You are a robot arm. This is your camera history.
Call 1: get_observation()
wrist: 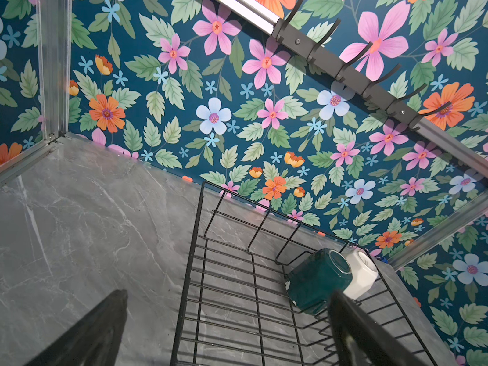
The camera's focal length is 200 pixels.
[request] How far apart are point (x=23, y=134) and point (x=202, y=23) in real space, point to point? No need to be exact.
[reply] about 45 cm
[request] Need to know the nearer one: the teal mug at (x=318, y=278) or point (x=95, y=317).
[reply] point (x=95, y=317)
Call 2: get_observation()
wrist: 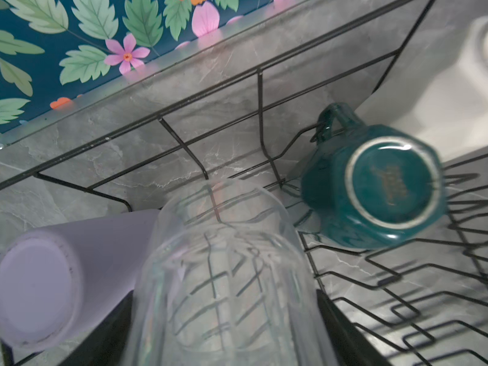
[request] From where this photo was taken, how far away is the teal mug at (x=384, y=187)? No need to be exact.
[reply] about 12 cm
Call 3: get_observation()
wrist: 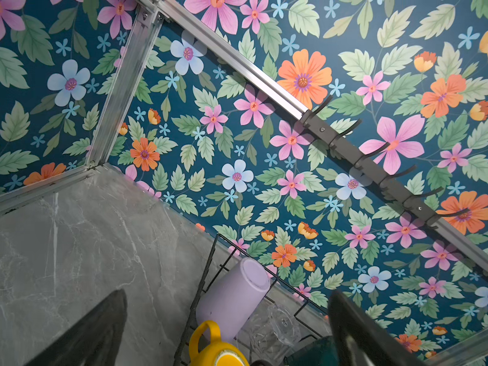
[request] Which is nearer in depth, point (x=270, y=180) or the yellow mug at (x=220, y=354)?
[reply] the yellow mug at (x=220, y=354)
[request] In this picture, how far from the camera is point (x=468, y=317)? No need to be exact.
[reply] about 65 cm
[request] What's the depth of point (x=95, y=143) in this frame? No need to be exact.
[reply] about 53 cm
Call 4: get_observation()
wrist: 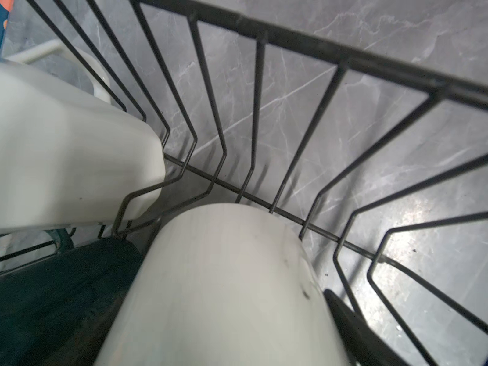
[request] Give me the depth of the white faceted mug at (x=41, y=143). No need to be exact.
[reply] about 9 cm
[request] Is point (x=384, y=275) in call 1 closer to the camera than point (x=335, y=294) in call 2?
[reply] no
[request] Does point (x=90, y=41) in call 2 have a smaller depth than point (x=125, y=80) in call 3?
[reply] yes
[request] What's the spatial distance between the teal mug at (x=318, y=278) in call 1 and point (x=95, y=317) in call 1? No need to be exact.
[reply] about 38 cm
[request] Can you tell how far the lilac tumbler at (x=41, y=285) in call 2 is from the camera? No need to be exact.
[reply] about 10 cm
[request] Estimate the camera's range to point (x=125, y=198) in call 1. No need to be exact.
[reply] about 42 cm
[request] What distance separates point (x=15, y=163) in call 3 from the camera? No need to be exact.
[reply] about 35 cm
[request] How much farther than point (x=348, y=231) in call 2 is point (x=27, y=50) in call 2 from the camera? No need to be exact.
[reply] about 10 cm
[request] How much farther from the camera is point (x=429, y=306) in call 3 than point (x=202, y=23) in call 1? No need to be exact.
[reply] 23 cm
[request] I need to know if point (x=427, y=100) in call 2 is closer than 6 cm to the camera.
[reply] no
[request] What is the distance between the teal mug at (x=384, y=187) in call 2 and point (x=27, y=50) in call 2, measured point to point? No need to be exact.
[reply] about 38 cm
